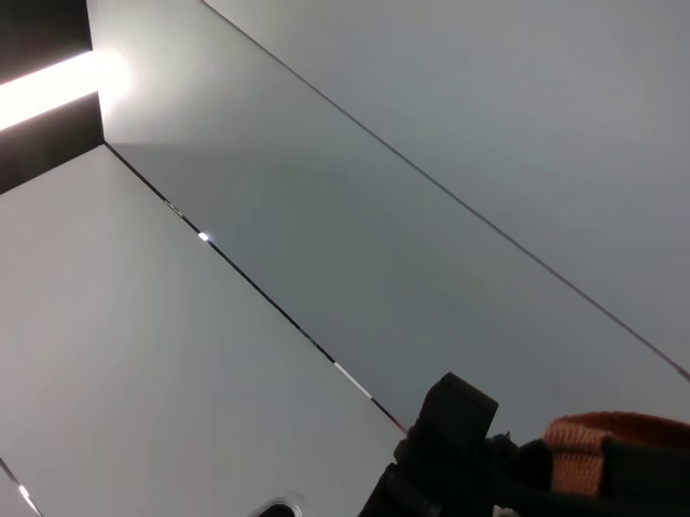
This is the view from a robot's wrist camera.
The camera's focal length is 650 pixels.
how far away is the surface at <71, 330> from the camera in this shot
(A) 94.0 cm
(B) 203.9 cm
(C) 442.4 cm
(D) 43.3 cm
(A) 94.0 cm

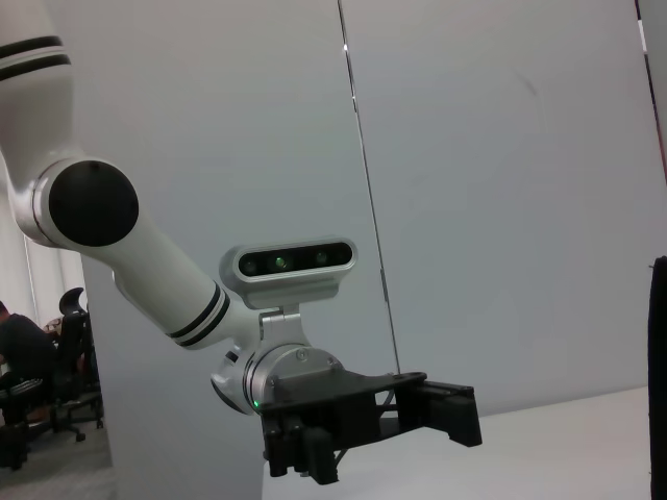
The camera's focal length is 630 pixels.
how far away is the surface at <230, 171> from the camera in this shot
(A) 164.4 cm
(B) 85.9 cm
(B) 85.9 cm

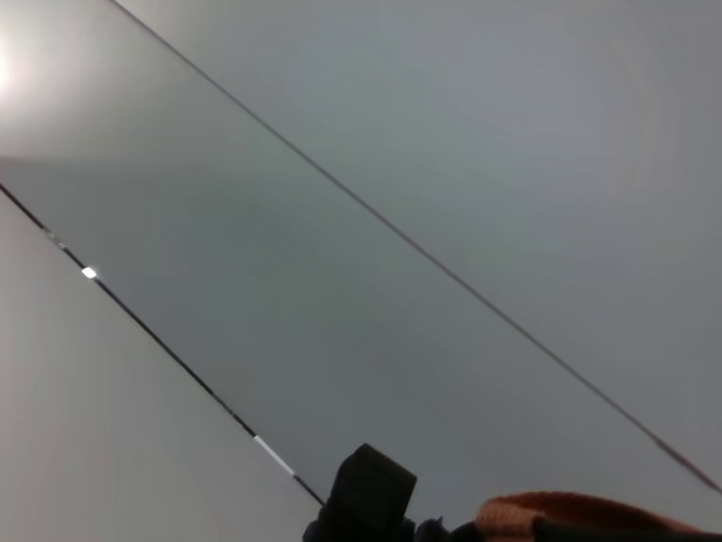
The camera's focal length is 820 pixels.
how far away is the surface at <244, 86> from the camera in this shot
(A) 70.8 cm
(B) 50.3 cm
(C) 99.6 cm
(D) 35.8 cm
(A) 70.8 cm

